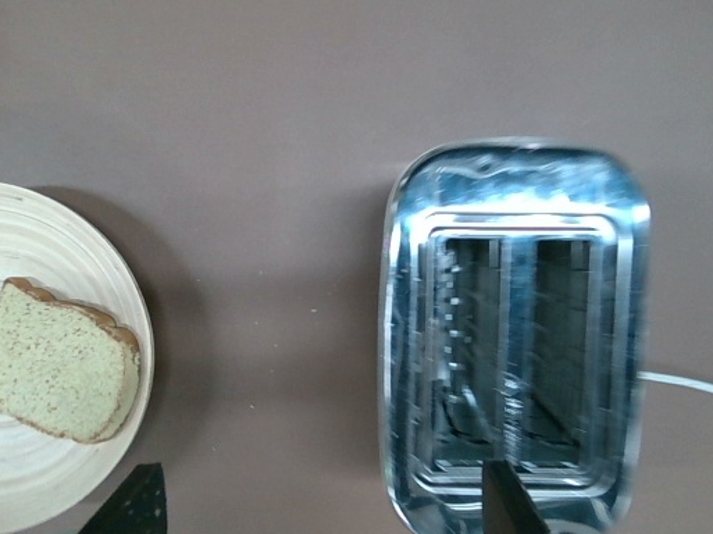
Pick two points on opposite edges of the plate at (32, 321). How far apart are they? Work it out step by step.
Physical size ≈ 31.0 cm
Edge pixels: (32, 191), (32, 524)
Size in pixels = 524 - 191 = 333 px
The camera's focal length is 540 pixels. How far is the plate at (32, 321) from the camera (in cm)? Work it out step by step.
Distance = focal length · physical size / size in pixels = 540 · 31.0 / 333 = 50.3 cm
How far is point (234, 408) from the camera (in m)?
0.511
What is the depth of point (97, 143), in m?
0.494
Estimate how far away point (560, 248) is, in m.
0.323
